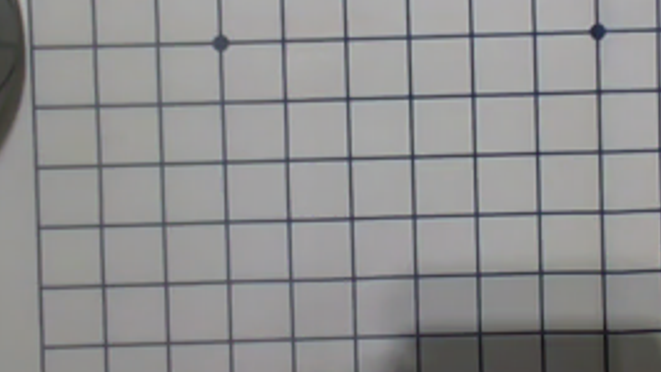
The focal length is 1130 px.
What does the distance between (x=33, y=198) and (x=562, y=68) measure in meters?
0.206

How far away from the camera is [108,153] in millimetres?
432

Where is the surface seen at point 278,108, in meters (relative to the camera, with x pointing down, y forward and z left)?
(-0.029, 0.427, 0.020)

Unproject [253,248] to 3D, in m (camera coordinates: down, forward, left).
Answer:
(0.024, 0.431, 0.029)

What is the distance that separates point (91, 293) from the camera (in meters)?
0.436

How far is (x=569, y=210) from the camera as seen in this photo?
0.423m

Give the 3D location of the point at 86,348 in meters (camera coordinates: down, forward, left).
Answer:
(0.061, 0.438, 0.093)

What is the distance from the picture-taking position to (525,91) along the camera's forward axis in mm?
421

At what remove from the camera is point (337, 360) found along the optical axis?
0.432 meters

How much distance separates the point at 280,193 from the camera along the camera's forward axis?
16.89 inches

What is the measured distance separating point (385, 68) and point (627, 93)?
0.092 metres

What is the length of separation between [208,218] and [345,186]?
5.4 cm

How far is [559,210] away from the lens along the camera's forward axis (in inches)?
16.65

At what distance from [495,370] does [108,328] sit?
148 mm

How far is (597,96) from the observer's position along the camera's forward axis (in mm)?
419

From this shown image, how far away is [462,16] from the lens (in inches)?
16.56

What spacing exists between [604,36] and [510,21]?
0.036 metres

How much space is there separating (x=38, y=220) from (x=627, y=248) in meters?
0.223
